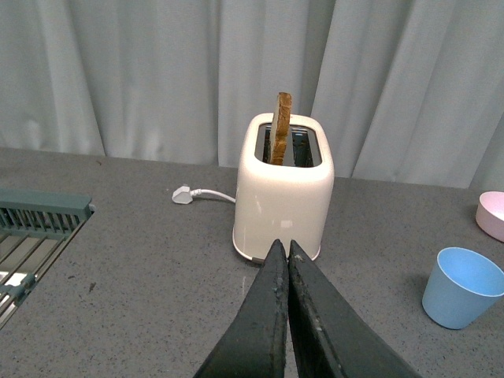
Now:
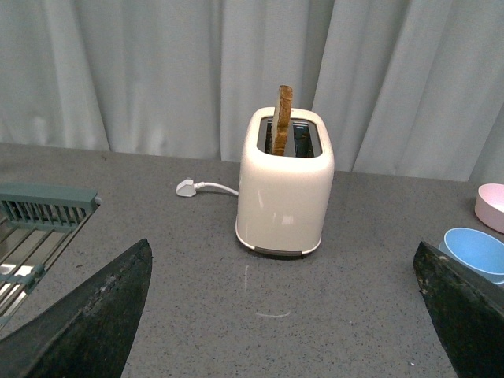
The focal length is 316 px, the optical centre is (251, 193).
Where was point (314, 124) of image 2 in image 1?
[313, 131]
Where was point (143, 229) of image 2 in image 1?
[138, 238]
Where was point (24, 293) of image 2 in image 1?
[13, 305]
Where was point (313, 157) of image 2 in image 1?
[313, 167]
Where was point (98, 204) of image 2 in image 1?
[92, 211]
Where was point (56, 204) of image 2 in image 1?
[49, 211]
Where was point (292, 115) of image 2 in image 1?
[291, 122]
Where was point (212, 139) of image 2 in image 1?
[209, 144]
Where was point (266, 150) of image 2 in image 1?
[264, 158]
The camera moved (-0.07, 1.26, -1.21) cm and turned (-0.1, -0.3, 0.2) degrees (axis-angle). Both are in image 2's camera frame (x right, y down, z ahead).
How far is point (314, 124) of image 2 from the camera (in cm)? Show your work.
Match in image 1: (313, 131)
Lens distortion: small
Without the rotation = (313, 131) rotated by (0.1, 0.3, -0.2) degrees = (315, 130)
Shift in y = 130 - 124 = 6 px, too small to triangulate
Depth ≈ 51.2 cm
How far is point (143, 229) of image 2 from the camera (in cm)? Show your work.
Match in image 1: (138, 238)
Lens distortion: small
Without the rotation = (138, 238) rotated by (0.1, 0.3, -0.2) degrees = (140, 238)
Shift in y = 238 - 229 = 9 px, too small to triangulate
Depth ≈ 52.8 cm
